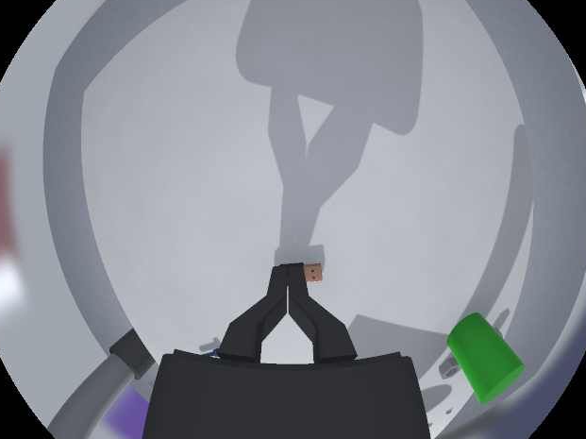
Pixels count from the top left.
Estimate depth: the cylinder seen at (469, 346). Round it.
About 10 centimeters.
the depth at the nut seen at (447, 366)? Round it.
About 13 centimeters.
Quick one: depth of point (296, 58)? Round it.
About 11 centimeters.
Could you estimate how far point (210, 177) is from the camera? Round it.
About 13 centimeters.
Camera-to-point (298, 180) range? Round it.
About 13 centimeters.
Less than 8 centimeters from the camera: is that where point (251, 98) is? Write 1 for yes and 0 for no.
0
Along the viewing direction, how far away is point (270, 76)? Round it.
About 11 centimeters.
